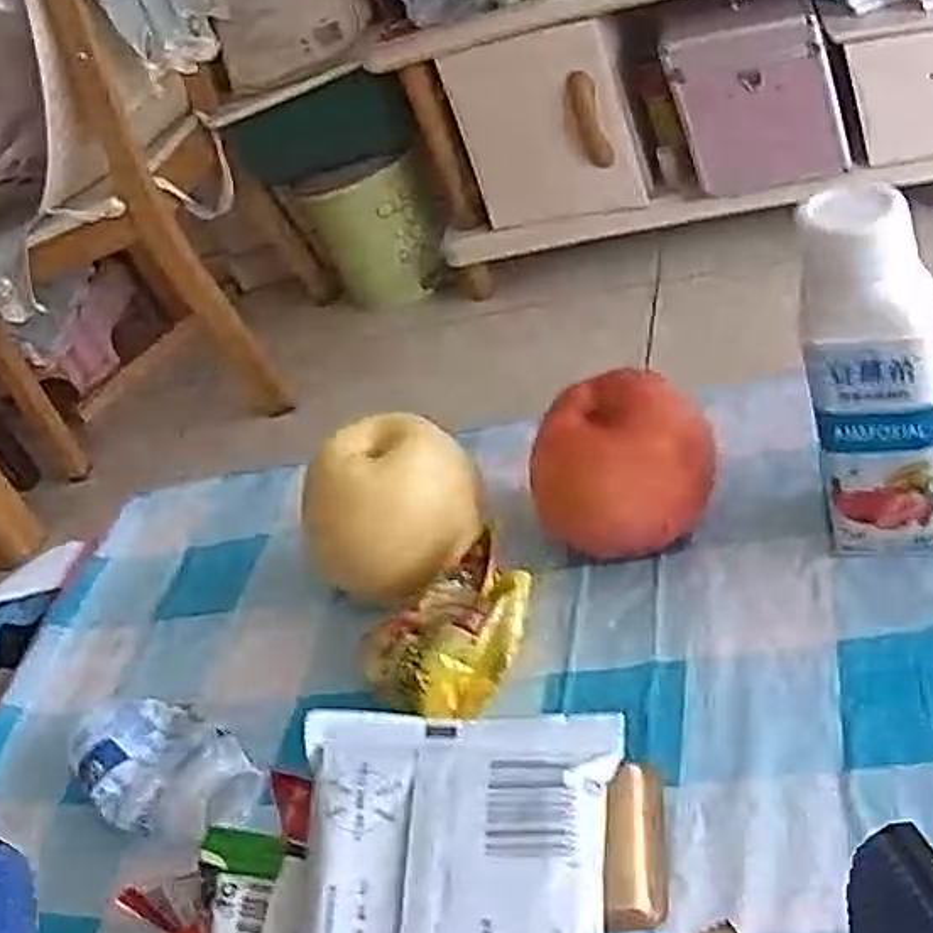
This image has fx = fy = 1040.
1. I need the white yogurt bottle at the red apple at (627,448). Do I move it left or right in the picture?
left
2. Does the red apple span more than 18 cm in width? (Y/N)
N
